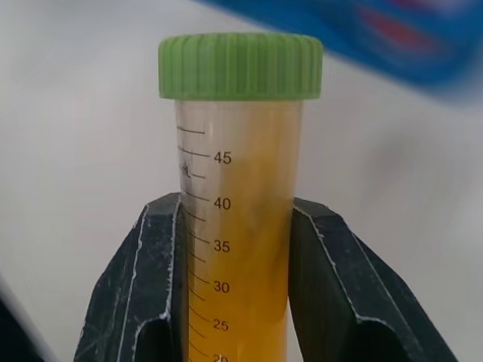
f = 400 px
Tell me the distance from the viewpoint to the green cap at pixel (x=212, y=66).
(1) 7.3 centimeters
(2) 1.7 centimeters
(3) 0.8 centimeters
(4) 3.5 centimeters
1

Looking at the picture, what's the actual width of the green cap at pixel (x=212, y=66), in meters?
0.012 meters.

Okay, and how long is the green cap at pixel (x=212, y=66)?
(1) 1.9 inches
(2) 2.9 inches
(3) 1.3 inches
3

